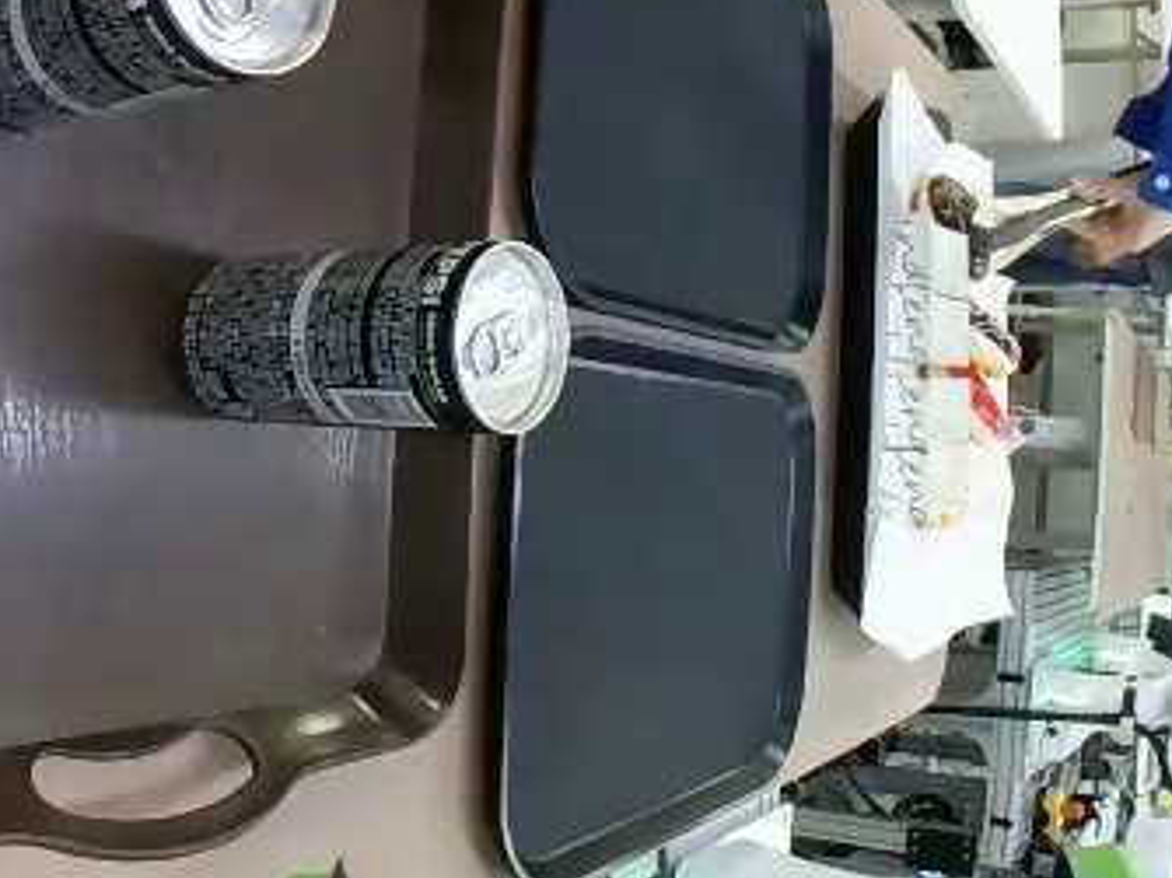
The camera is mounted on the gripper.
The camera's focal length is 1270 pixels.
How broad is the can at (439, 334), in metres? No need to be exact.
About 0.05 m.

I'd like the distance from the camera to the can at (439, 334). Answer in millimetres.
About 313 mm.

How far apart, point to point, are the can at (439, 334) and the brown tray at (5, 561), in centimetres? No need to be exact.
About 14 cm.

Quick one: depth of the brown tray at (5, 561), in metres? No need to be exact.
About 0.32 m.

